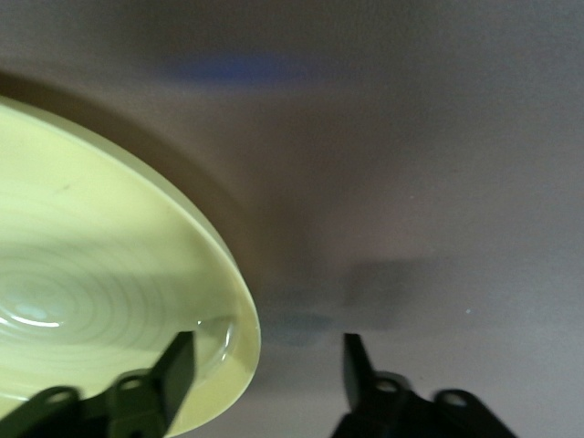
Query: Across and up/down, how far is the yellow plate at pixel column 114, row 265 from where the TCP is pointing, in cm? Reply in plain English.
Result: The offset is 5.8 cm to the left and 4.6 cm up.
